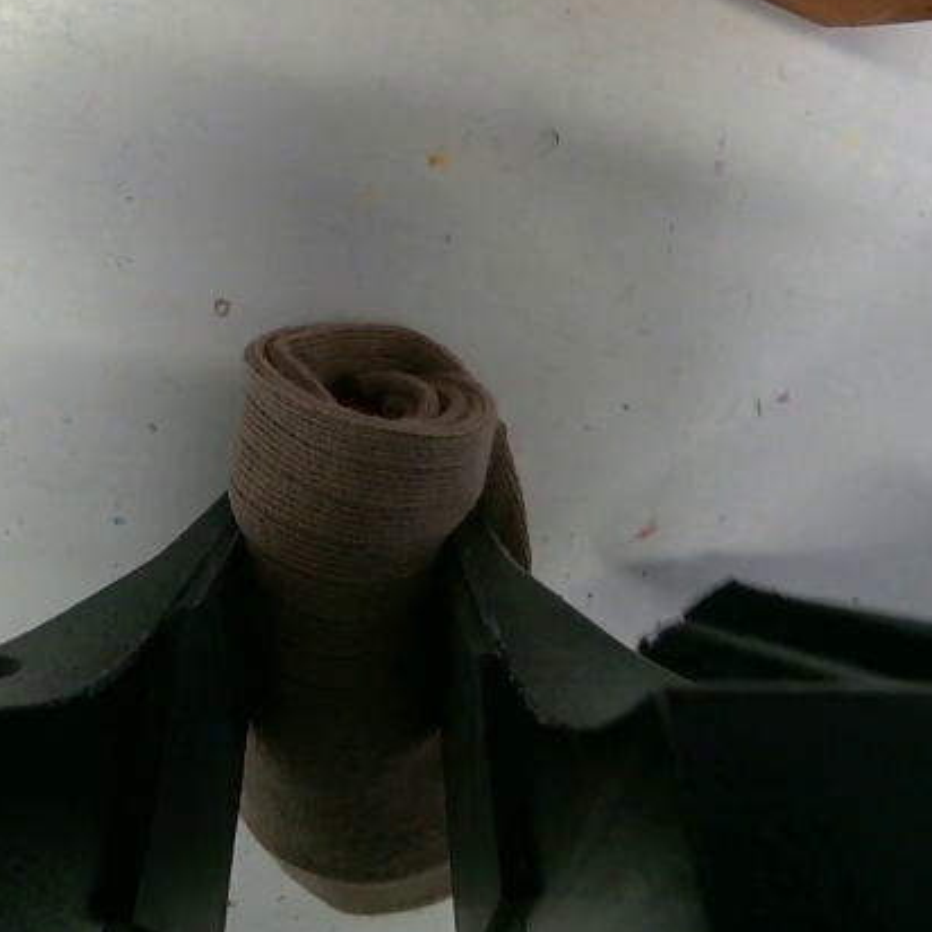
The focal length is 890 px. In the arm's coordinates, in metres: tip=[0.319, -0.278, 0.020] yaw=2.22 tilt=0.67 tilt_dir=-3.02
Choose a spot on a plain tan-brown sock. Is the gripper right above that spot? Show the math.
Plain tan-brown sock: pixel (356, 512)
Spot straight below the gripper: (350, 509)
Gap right in the image ≈ -0.011 m
Gap up in the image ≈ 0.014 m
Image right, in the arm's axes = (cos(yaw), sin(yaw)) = (cos(2.22), sin(2.22)) = (-0.605, 0.797)
Image up, in the arm's axes = (-sin(yaw), cos(yaw)) = (-0.797, -0.605)
Move = gap right × image right + gap up × image up = -0.011 × (-0.605, 0.797) + 0.014 × (-0.797, -0.605) = (-0.005, -0.017) m
Target = tip + move = (0.319, -0.278) + (-0.005, -0.017) = (0.314, -0.295) m
Length of the move = √((-0.005)² + (-0.017)²) = 0.018 m
Lined up (within 0.02 m)? 0.018 < 0.02, so yes
